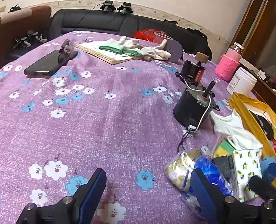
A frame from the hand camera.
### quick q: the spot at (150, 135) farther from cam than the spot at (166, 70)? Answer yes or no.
No

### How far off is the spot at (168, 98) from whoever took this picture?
Seen from the camera, the spot at (168, 98) lies at a depth of 27.1cm.

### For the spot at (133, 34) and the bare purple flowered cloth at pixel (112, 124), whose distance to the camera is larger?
From the camera's viewpoint, the farther of the spot at (133, 34) and the bare purple flowered cloth at pixel (112, 124) is the spot at (133, 34).

